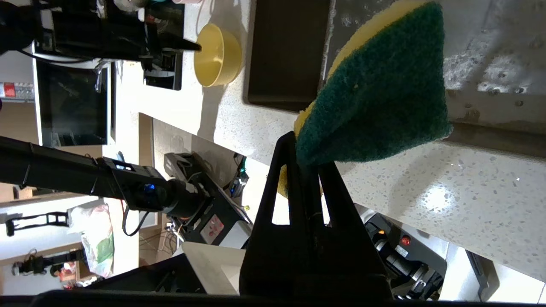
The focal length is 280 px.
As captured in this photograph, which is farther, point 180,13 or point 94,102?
point 94,102

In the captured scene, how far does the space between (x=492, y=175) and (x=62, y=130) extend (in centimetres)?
145.9

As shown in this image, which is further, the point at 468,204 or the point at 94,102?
the point at 94,102

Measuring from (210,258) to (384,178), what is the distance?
25.0 centimetres

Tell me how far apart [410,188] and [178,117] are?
0.665m

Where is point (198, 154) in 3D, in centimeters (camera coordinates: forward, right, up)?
(244.1, -66.7, 0.3)

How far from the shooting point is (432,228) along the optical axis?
11.53 inches

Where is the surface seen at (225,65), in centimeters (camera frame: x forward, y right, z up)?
(51.6, -9.1, 16.8)

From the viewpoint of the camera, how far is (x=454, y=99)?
0.437m

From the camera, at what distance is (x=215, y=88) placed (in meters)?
0.632

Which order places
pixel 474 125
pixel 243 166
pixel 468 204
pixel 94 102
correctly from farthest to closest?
pixel 243 166, pixel 94 102, pixel 474 125, pixel 468 204

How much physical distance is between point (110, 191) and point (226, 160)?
1595 mm

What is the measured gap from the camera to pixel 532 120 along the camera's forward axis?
37.0cm

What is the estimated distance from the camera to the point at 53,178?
468mm

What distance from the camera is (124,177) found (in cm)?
54.2

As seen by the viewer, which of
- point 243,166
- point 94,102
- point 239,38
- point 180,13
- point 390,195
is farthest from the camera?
point 243,166

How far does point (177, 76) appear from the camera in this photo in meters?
0.777

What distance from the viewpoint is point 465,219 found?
0.882 feet

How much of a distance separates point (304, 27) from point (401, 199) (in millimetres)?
438

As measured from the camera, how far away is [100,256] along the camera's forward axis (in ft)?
4.792

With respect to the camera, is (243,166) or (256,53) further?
(243,166)

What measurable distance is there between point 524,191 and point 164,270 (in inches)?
14.75

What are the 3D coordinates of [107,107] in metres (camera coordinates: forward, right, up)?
(1.253, -0.767, 0.217)
